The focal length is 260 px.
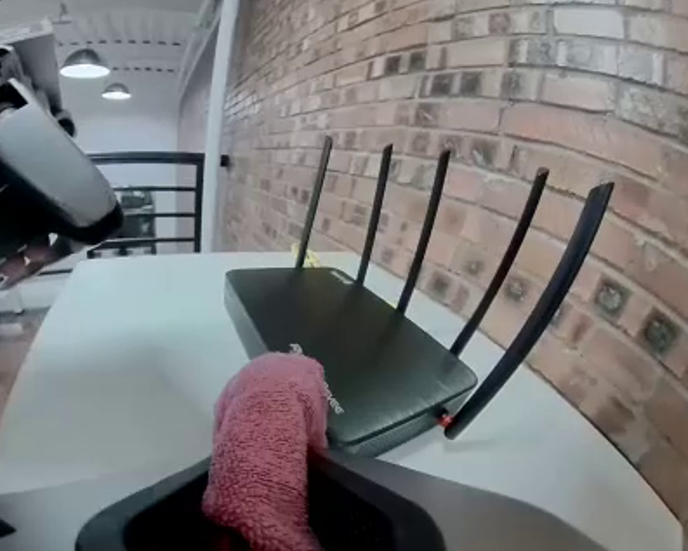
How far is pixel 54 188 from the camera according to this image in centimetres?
6.4

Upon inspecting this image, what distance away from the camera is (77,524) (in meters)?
0.053

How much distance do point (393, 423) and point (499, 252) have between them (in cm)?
36.8

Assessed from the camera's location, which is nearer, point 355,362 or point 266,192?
point 355,362

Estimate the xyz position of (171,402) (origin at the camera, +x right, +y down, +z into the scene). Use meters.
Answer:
(-0.129, 0.097, 0.156)

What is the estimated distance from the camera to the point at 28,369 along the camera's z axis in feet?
0.367

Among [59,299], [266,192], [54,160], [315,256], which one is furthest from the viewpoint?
[266,192]

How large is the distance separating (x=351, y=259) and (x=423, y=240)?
1.086ft

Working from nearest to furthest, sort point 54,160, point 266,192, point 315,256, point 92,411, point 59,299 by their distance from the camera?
point 54,160, point 92,411, point 59,299, point 315,256, point 266,192

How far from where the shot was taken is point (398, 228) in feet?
1.916

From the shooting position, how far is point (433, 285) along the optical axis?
1.704 ft

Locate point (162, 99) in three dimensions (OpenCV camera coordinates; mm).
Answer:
(-2884, -3244, 3504)

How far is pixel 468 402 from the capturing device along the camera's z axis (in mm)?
181

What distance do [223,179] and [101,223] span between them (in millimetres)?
1938

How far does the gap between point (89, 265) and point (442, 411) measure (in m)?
0.524

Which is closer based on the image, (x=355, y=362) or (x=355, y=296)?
(x=355, y=362)

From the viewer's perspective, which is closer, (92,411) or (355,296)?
(92,411)

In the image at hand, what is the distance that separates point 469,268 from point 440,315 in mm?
95

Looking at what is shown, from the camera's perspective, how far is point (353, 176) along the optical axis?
2.266ft

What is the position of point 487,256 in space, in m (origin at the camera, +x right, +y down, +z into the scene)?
(0.237, -0.035, 0.438)

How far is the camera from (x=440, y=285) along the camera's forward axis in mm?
507

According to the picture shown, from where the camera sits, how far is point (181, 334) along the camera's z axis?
0.757ft

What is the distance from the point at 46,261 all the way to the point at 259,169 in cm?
124.3
